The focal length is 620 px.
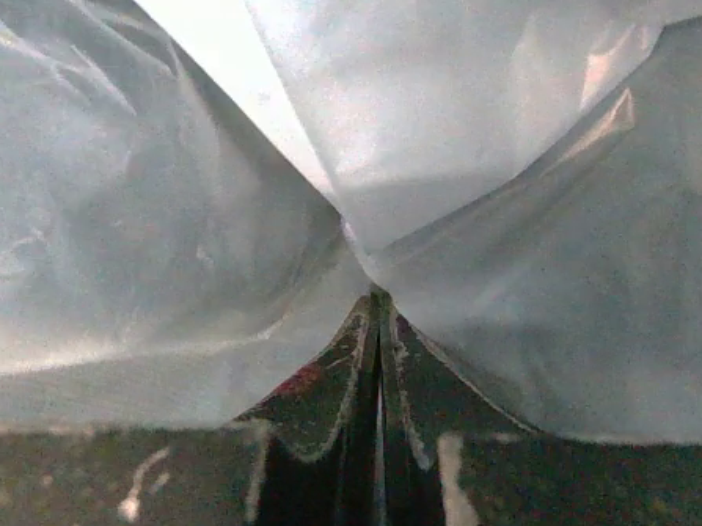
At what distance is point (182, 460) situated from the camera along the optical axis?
34 mm

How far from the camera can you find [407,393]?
89mm

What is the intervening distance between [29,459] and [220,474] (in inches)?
0.41

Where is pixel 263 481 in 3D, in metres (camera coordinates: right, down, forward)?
(-0.004, 0.011, 0.033)

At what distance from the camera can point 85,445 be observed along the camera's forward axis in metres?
0.04

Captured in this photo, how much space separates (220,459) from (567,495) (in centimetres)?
1.8

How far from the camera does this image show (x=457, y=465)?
1.31 inches

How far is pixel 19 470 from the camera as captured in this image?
3.4 cm

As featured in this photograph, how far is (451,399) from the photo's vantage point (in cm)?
8.6

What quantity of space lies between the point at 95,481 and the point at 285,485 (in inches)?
0.40

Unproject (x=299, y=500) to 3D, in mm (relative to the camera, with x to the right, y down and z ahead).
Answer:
(-3, 16, 42)

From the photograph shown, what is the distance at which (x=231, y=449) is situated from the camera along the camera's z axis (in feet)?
0.11

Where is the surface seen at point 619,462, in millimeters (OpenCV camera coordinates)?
(14, 11, 32)

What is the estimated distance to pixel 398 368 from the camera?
9.9 cm

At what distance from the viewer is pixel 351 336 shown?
114mm
